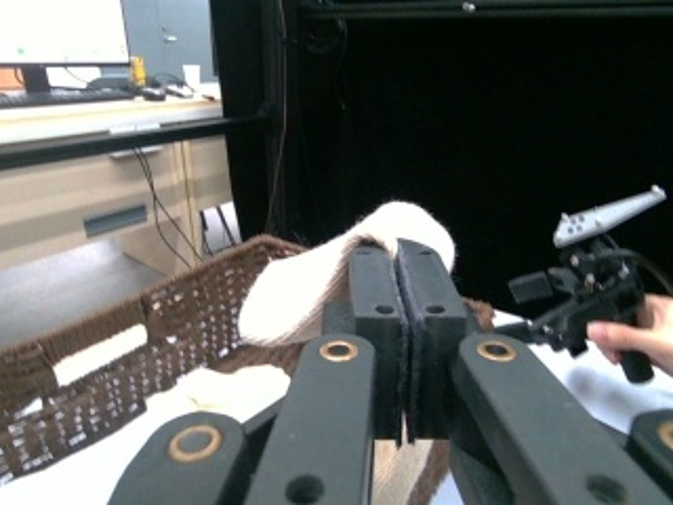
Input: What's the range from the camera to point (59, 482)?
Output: 33.8 centimetres.
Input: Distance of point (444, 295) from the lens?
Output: 8.7 centimetres.
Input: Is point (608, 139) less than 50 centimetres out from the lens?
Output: No.
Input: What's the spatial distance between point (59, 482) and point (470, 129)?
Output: 126.8 centimetres.
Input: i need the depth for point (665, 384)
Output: 45.6 centimetres.
